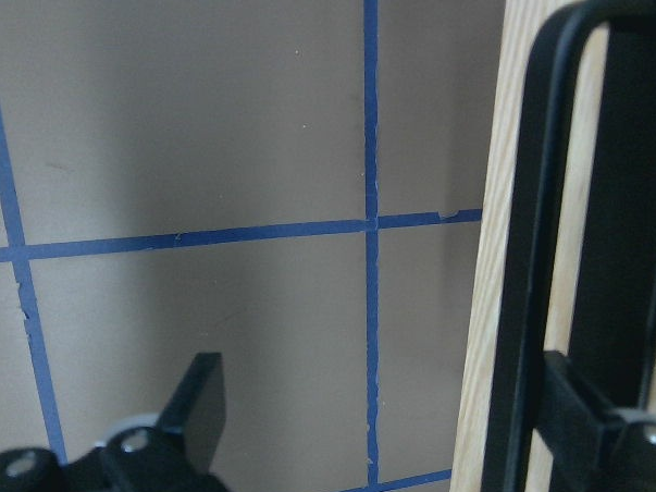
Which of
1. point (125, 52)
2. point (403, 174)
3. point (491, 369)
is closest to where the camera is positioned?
point (491, 369)

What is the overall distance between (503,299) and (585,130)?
0.208 feet

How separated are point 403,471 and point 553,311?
32.5cm

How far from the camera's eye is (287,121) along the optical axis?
34.7 cm

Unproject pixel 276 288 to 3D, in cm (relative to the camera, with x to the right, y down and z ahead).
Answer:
(-3.8, 3.2, 37.7)

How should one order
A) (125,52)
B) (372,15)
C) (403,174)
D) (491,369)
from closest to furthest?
(491,369)
(125,52)
(372,15)
(403,174)

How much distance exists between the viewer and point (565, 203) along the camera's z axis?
168mm

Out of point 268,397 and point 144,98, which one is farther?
point 268,397

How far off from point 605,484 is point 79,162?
1.089 feet

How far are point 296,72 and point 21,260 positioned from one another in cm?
21.8

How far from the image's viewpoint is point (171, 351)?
372mm

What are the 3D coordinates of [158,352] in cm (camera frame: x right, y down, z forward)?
(-12.2, 7.6, 37.0)

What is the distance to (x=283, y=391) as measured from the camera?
1.311 ft

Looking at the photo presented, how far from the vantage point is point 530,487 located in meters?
0.170

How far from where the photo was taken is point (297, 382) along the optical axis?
0.400 m

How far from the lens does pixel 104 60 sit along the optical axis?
315 millimetres

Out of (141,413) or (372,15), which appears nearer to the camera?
(372,15)

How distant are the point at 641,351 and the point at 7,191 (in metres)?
0.347

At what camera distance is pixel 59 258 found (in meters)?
0.339

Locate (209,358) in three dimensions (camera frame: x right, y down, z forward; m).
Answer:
(-0.032, 0.030, 0.139)

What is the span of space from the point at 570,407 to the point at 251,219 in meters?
0.272

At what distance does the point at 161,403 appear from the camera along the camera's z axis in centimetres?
38.1

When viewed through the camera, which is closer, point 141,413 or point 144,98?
point 144,98
